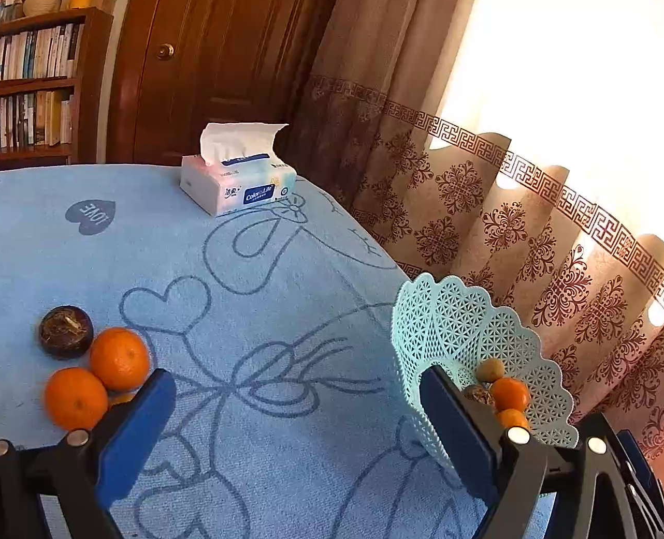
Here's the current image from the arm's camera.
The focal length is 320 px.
which is deeper the spot at pixel (128, 262) or the spot at pixel (506, 434)
Between the spot at pixel (506, 434) and the spot at pixel (128, 262), the one that lies farther from the camera is the spot at pixel (128, 262).
Estimate the real-world distance between the spot at pixel (130, 55) and the spot at pixel (506, 434). Report lengths in millimetres.
In the real scene, the spot at pixel (130, 55) and the spot at pixel (506, 434) are separated by 1429 mm, point to point.
Between the spot at pixel (345, 283) and the spot at pixel (128, 262), how far is it? Report lengths in millimetres.
The direct distance between the spot at pixel (128, 262) and the spot at pixel (345, 283) works out to 210 mm.
Find which of the spot at pixel (477, 235) and the spot at pixel (130, 55) lies farther from the camera.
Given the spot at pixel (477, 235) and the spot at pixel (130, 55), the farther one from the lens is the spot at pixel (130, 55).
Tell me how far into the scene the spot at pixel (345, 283) sits, measured from the camera. Report lengths in millimetres.
The distance between the lens and the spot at pixel (345, 283) is 322 mm.
whats closer to the camera the spot at pixel (273, 47) or the spot at pixel (59, 365)
Between the spot at pixel (273, 47) and the spot at pixel (59, 365), the lens is nearest to the spot at pixel (59, 365).
Please compute the straight-line distance between the spot at pixel (273, 47) and the spot at pixel (59, 365). Report lengths in millimetres.
A straight line from the spot at pixel (273, 47) to the spot at pixel (59, 365) would be 1330 mm long.
